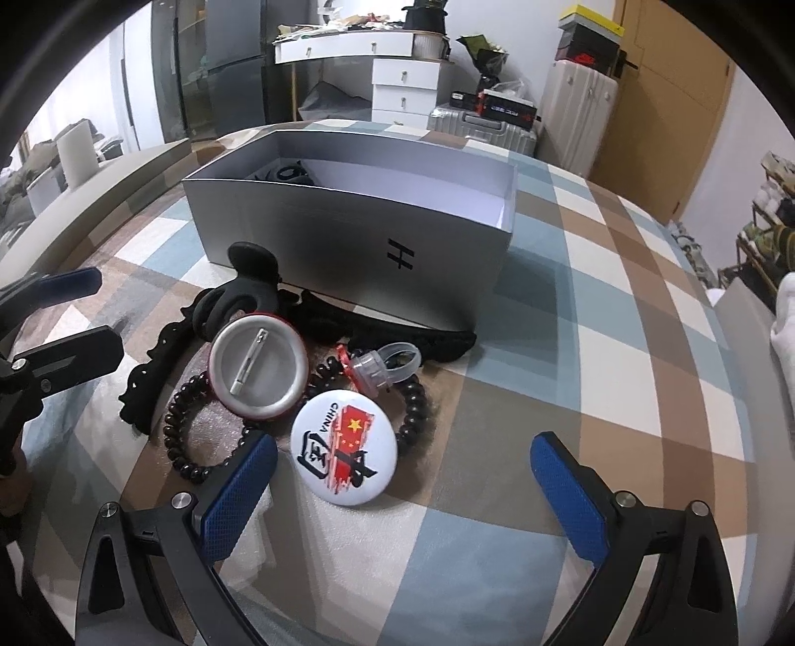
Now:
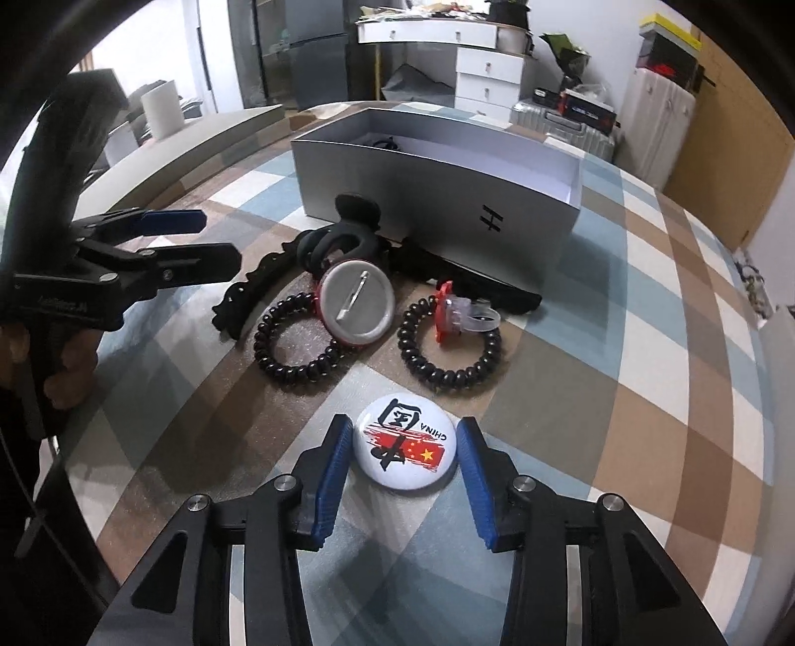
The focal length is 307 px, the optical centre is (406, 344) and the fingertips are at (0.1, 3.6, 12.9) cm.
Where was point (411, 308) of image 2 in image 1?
[317, 370]
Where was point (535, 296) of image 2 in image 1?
[469, 335]
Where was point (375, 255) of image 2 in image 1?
[276, 314]
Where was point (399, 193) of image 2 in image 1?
[300, 232]
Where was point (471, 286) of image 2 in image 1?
[388, 340]
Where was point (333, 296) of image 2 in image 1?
[225, 365]
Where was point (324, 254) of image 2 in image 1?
[220, 323]
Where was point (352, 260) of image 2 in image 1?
[245, 317]
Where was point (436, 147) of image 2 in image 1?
[347, 168]
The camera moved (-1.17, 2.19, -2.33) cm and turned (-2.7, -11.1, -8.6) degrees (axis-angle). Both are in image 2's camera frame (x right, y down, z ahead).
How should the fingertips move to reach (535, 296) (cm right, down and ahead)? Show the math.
In image 1: (469, 335)
Lens distortion: too large to triangulate
Depth by eye ≈ 15.7 cm
Right of the camera ≈ 7.1 cm
Down from the camera ≈ -2.6 cm
Offset = (right, down, depth) - fingertips = (7.1, -2.6, 15.7) - (0.1, 3.6, 12.9) = (7.0, -6.2, 2.8) cm
Between the fingers? no
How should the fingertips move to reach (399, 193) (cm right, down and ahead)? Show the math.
In image 1: (300, 232)
Lens distortion: too large to triangulate
Depth by eye ≈ 16.0 cm
Right of the camera ≈ -0.4 cm
Down from the camera ≈ -8.7 cm
Offset = (right, down, depth) - fingertips = (-0.4, -8.7, 16.0) - (0.1, 3.6, 12.9) = (-0.5, -12.3, 3.1) cm
Between the fingers? no
